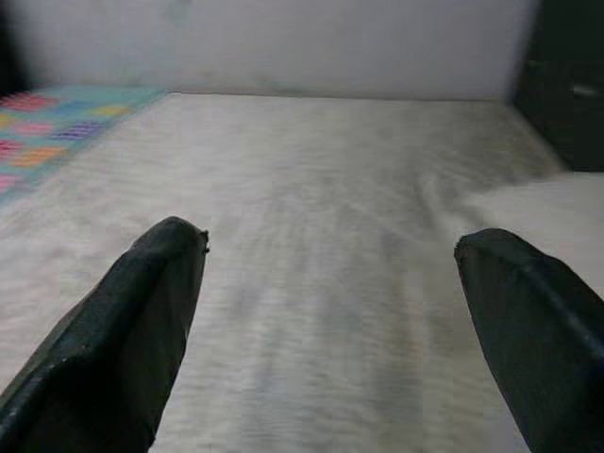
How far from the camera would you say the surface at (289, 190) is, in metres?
0.862m

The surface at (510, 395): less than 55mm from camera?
no

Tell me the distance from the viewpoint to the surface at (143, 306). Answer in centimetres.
6.6cm

